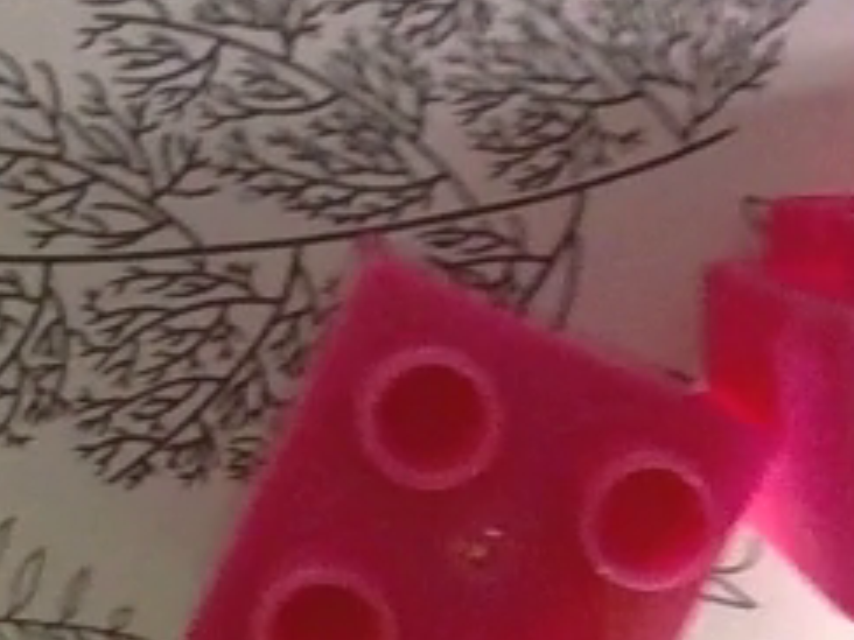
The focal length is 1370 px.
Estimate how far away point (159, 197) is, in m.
0.11
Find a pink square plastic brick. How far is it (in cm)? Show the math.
Pixel: (491, 515)
Endpoints: (277, 452), (676, 632)
Span in the image = sqrt((676 - 277)^2 + (632 - 452)^2) = 438 px
Actual span ≈ 3.0 cm
Depth = focal length * actual span / span in the image = 1370 * 3.0 / 438 = 9.4 cm
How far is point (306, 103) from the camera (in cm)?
11.0
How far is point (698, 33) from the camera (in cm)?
11.0
